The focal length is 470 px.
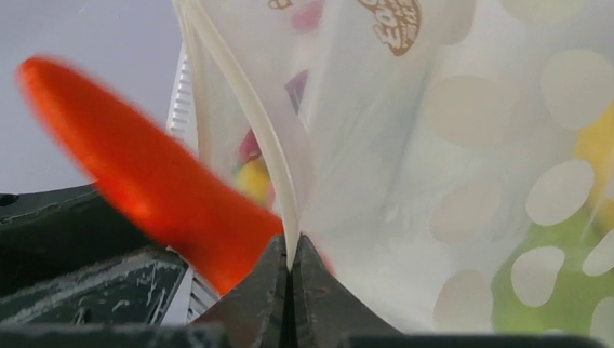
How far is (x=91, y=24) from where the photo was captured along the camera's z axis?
24.61 inches

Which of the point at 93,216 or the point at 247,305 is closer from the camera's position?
the point at 247,305

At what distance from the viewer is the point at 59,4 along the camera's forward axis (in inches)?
24.27

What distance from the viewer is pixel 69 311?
138 mm

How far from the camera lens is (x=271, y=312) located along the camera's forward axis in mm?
85

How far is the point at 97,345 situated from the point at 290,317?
53mm

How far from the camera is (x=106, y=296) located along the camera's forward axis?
140 millimetres

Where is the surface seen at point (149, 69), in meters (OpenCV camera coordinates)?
(-0.219, -0.144, 0.638)

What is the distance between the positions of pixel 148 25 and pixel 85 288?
57.6cm

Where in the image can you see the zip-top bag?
(506,119)

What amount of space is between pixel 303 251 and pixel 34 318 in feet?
0.28

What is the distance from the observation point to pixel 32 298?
0.14m

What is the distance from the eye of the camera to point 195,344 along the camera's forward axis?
1.33 inches

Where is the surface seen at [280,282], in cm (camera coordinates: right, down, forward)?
(-0.6, 2.4, 10.2)

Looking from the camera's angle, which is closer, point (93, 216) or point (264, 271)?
point (264, 271)

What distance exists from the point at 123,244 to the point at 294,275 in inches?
4.12

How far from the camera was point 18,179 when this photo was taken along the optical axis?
2.022 ft
